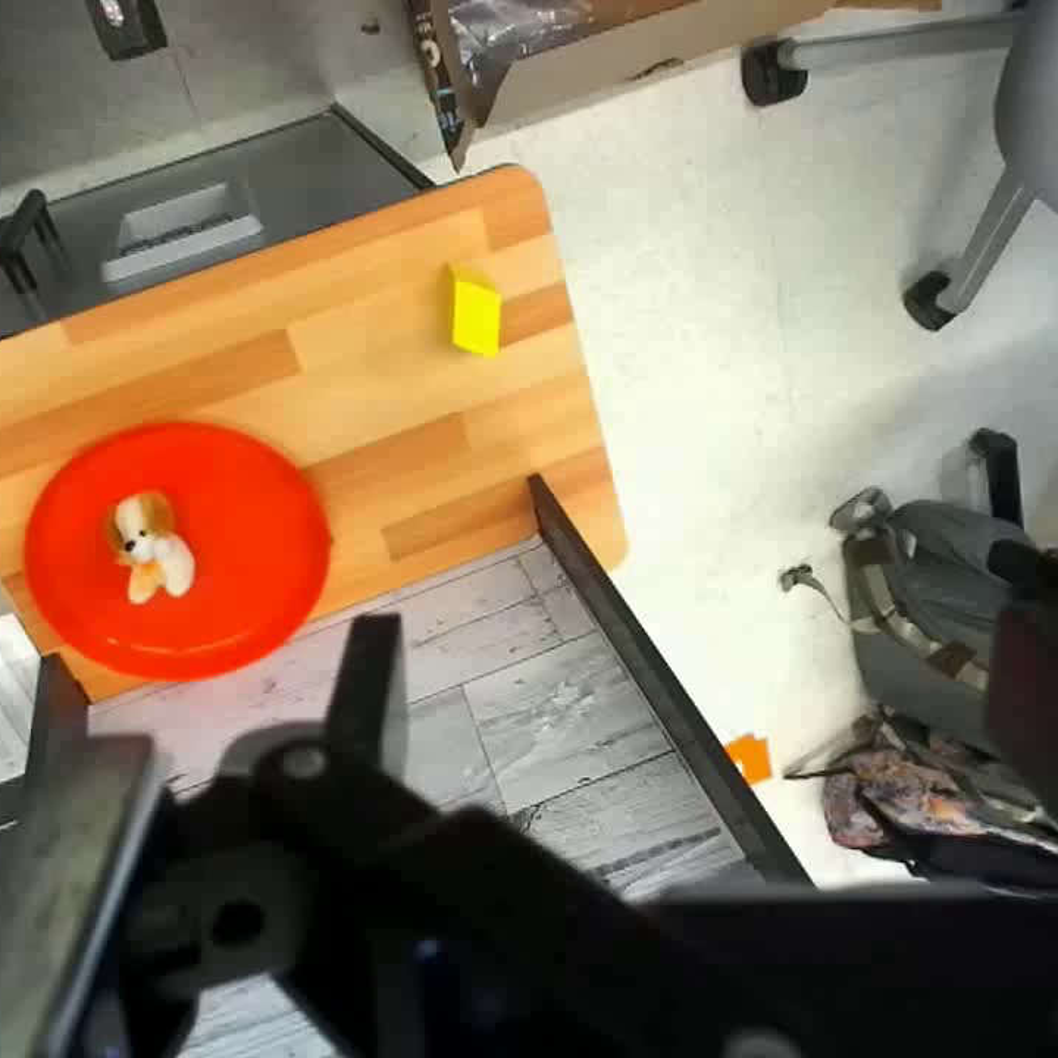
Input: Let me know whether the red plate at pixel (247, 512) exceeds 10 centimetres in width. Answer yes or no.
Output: yes
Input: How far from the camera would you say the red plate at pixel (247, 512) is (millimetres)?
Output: That's 669 millimetres.
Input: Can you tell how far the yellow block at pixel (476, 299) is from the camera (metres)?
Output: It's about 0.609 metres away.
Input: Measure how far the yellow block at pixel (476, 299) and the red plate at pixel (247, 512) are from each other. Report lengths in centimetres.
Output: Just about 19.7 centimetres.
